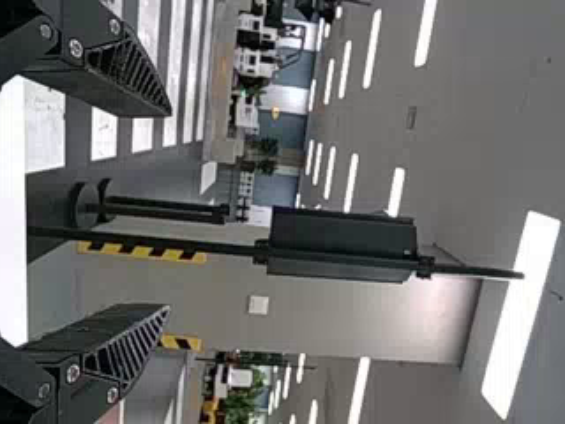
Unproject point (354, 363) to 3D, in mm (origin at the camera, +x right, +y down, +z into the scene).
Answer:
(954, 2007, 5021)

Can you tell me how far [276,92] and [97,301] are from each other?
8.658 meters

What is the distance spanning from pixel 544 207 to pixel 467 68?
4.901 ft

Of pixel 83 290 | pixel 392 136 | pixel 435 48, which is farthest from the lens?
pixel 392 136

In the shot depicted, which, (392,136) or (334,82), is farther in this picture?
(334,82)

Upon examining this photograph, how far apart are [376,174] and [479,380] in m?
3.069

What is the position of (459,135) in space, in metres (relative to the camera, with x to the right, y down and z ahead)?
(1.434, -0.621, 2.994)

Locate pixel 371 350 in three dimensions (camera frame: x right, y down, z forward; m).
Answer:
(0.612, 0.950, 2.582)

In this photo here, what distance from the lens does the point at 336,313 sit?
252.3 cm

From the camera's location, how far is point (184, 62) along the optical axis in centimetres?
431.1

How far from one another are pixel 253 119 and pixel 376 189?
4.029 m

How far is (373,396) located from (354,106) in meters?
4.674

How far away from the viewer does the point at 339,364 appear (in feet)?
18.100

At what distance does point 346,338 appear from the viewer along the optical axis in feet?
8.398

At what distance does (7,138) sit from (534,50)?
2.696 metres

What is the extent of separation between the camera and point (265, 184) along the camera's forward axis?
10664mm

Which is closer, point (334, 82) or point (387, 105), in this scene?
point (387, 105)

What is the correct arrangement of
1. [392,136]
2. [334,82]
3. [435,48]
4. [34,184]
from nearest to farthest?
[34,184], [435,48], [392,136], [334,82]

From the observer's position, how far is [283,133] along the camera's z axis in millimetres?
10407

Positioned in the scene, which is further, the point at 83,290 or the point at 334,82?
the point at 334,82

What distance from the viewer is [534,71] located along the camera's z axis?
220.1cm

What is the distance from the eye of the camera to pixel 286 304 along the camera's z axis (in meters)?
2.499

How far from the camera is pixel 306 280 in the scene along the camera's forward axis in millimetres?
2469
